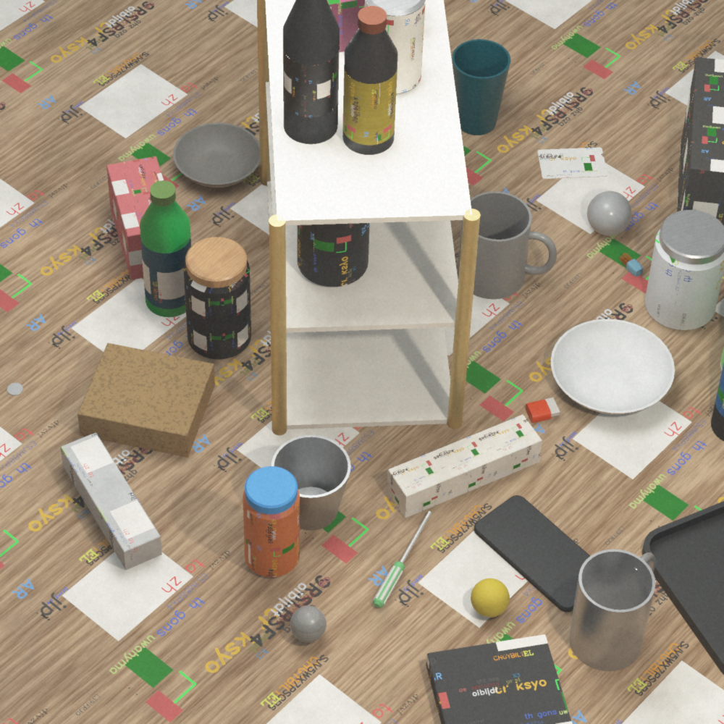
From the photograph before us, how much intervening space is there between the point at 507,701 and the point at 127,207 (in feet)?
2.643

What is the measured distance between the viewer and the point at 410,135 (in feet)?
8.060

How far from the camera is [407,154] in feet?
7.994

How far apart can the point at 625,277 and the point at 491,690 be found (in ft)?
2.145

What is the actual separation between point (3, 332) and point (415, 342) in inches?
19.79

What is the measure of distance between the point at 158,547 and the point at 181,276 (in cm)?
37.0

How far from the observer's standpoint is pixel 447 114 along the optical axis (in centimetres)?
248.0

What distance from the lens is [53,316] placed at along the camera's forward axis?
2.742 metres

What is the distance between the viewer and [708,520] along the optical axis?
8.390 ft

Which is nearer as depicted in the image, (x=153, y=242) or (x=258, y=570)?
(x=258, y=570)

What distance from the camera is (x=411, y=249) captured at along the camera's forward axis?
2581 mm

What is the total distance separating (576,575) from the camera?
8.190ft

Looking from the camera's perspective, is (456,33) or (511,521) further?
(456,33)

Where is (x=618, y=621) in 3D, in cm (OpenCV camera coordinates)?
(27.0, 27.3, 235.2)

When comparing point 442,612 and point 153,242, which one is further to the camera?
point 153,242

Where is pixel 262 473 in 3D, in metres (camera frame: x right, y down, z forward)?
(-0.108, 0.121, 2.423)

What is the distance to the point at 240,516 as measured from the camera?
2.550m
